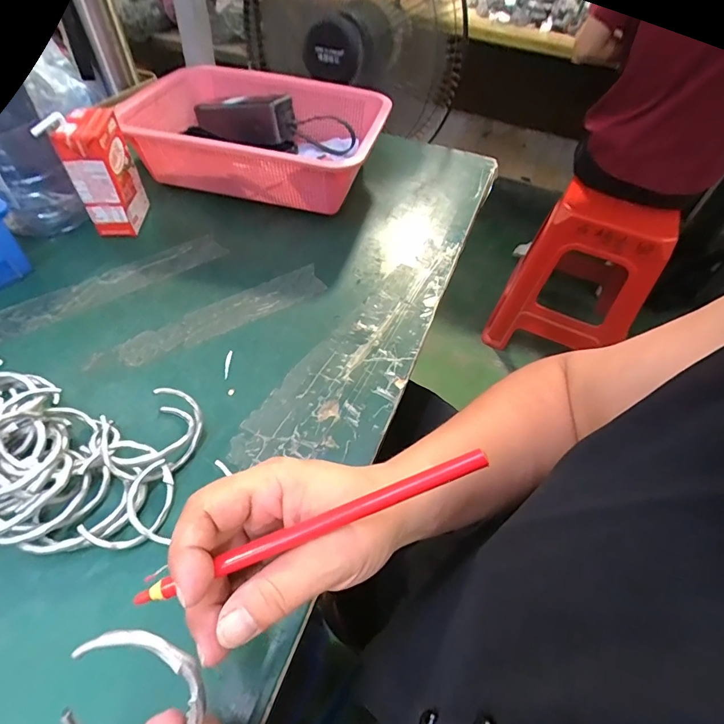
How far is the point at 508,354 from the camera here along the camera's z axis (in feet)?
4.476

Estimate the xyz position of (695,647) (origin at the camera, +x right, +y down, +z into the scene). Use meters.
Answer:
(0.106, 0.091, 0.135)

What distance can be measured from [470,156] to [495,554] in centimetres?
57.5

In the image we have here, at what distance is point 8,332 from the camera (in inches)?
14.80

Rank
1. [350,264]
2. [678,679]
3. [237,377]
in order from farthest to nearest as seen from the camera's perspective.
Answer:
[350,264] → [237,377] → [678,679]

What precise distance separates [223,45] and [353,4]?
122.8cm

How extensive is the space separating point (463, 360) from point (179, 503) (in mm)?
1121

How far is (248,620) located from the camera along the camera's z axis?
6.95 inches

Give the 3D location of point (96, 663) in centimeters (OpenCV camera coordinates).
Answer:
(-14.9, 16.9, 23.9)

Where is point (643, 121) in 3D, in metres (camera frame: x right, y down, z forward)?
(0.688, -0.588, 1.040)

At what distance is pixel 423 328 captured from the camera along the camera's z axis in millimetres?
412

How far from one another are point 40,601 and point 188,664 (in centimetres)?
15.4

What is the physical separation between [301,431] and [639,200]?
1179 millimetres

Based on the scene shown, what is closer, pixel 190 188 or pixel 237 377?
pixel 237 377

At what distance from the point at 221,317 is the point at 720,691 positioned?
392mm

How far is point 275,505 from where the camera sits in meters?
0.196

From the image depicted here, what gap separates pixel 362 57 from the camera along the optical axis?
2.044ft

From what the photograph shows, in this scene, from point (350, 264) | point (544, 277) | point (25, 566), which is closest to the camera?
point (25, 566)

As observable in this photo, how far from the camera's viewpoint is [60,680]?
23.1cm

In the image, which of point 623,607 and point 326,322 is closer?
point 623,607

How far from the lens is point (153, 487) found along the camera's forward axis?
29.3 cm

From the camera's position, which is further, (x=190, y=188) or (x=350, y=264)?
(x=190, y=188)

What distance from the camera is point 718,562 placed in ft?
0.471
